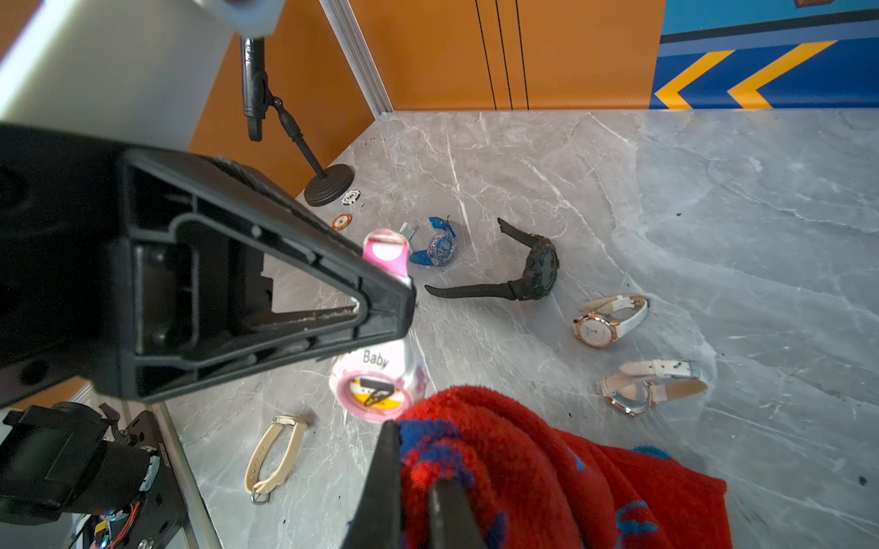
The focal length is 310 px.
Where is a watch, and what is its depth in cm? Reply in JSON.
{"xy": [599, 330], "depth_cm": 27.6}
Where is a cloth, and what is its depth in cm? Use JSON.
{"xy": [492, 437], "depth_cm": 8.6}
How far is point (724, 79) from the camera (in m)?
0.409
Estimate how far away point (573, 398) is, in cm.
26.7
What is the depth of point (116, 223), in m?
0.076
